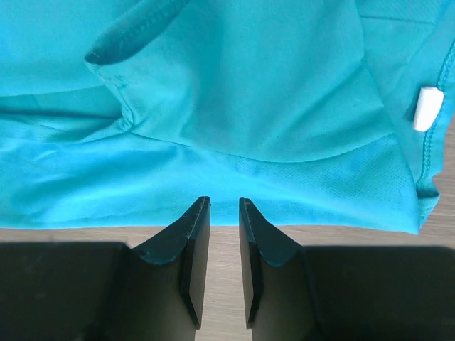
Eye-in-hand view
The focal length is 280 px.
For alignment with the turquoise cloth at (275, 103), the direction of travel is right.
